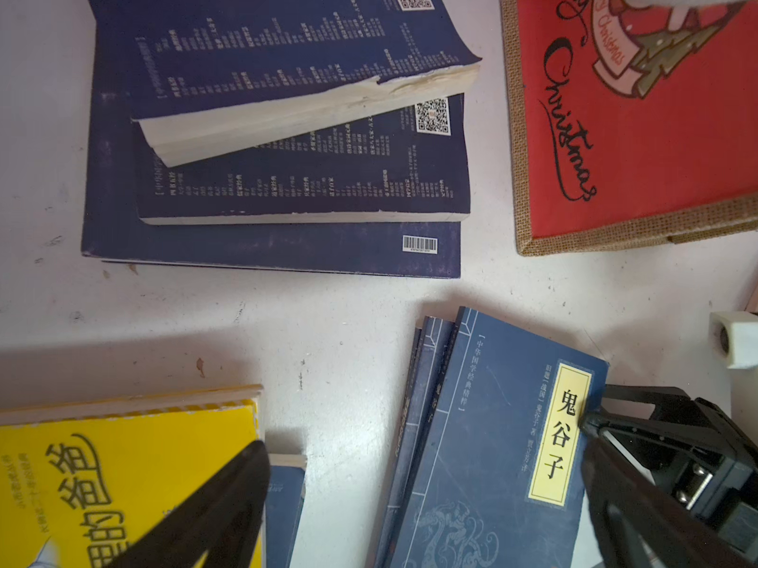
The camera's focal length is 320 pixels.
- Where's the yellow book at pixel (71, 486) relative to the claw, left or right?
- left
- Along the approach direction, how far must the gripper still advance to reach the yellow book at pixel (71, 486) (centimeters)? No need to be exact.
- around 2 centimeters
